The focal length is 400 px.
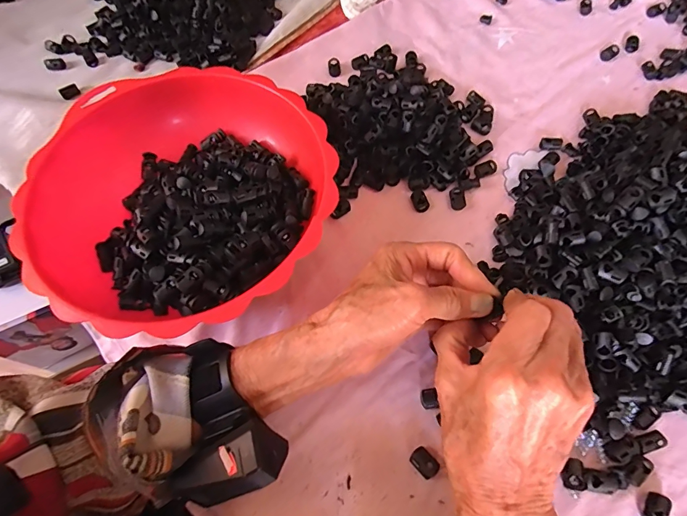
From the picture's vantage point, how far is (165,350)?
0.277 metres

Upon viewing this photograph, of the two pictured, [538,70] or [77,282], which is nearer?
[77,282]

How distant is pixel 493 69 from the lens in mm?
464

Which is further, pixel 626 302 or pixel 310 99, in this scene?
pixel 310 99

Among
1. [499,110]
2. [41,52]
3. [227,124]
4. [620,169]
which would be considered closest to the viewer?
[620,169]

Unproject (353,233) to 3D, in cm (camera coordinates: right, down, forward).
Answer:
(0.9, -2.3, 37.2)

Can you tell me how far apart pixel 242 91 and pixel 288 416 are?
286mm

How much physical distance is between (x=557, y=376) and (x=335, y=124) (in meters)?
0.297

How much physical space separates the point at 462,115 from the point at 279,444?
363 mm

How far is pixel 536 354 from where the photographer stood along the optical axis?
0.672 feet

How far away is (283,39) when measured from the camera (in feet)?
1.584

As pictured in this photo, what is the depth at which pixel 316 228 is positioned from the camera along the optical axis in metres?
0.295

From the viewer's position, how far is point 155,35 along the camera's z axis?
47.2 cm

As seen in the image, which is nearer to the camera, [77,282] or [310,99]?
[77,282]

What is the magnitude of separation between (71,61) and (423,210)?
17.82 inches

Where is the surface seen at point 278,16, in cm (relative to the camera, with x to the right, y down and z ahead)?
(-8.3, -30.6, 50.8)

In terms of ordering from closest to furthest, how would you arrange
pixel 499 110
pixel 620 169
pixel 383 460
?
1. pixel 383 460
2. pixel 620 169
3. pixel 499 110

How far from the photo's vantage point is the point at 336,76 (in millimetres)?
456

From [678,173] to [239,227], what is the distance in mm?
361

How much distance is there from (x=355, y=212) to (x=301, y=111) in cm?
10.3

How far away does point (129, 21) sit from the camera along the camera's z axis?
482mm

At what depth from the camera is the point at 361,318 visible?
0.238 metres

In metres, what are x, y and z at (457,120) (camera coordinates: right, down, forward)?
(0.114, -0.137, 0.398)
